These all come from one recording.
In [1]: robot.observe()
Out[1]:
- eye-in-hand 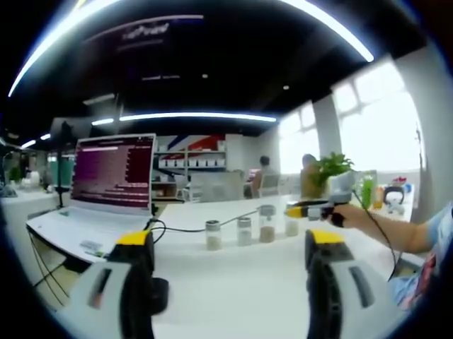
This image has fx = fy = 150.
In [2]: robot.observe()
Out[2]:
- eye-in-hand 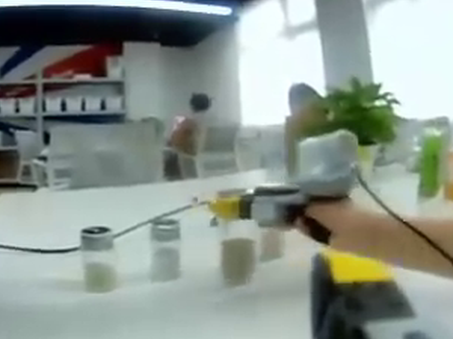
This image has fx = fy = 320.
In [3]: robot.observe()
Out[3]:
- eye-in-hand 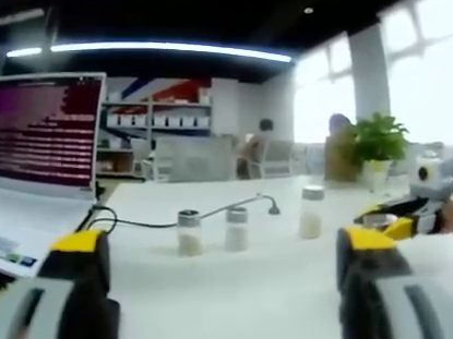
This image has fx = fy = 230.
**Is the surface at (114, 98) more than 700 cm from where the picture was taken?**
No.

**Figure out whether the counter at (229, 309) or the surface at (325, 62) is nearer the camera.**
The counter at (229, 309).

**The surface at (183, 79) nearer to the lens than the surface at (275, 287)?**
No.

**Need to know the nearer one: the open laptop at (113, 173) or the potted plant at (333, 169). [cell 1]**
The open laptop.

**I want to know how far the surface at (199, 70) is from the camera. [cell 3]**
About 509.3 cm.

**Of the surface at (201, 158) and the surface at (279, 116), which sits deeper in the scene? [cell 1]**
The surface at (201, 158).

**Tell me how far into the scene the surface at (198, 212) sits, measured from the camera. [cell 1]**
About 87.7 cm.

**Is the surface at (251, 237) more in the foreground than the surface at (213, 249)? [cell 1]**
No.

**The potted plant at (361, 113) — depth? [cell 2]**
About 103.3 cm.

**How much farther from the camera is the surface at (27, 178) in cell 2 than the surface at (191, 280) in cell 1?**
261.1 cm.

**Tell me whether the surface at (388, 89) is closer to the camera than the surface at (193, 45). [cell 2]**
Yes.

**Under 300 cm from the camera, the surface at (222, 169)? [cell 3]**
Yes.

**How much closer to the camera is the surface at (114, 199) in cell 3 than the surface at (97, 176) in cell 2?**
77.4 cm.

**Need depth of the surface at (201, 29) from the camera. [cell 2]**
About 504.9 cm.

